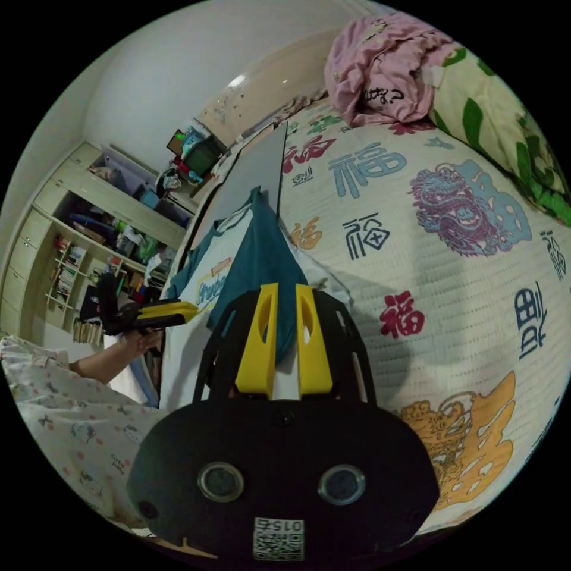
Compute the depth of the spot at x=206, y=423 in camera coordinates.

Around 4.2 cm.

Compute the depth of the spot at x=325, y=414 in camera coordinates.

Around 4.6 cm.

Compute the depth of the spot at x=245, y=419 in camera coordinates.

Around 4.5 cm.

Compute the depth of the spot at x=302, y=416 in camera coordinates.

Around 4.6 cm.

